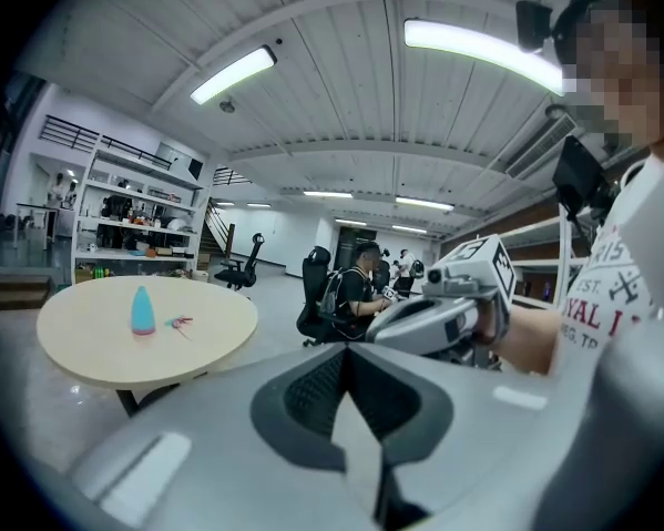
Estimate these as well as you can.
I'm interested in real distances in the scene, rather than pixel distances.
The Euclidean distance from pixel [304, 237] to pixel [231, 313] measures 4.43 m.
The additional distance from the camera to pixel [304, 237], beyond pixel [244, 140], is 2.48 m.
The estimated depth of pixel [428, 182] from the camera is 2.87 m.
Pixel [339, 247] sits 5.39 m from the camera.
